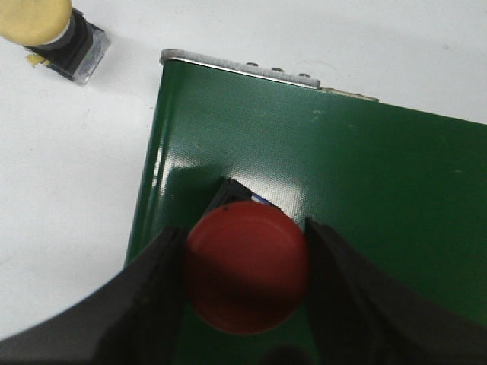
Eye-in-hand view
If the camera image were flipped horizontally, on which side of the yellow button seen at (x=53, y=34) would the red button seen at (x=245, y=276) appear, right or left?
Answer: left
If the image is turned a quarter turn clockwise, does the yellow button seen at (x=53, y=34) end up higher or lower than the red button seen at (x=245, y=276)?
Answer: higher
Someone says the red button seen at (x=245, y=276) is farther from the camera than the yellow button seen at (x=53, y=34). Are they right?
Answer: no
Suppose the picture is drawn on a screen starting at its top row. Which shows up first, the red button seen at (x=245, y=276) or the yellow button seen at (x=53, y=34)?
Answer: the yellow button
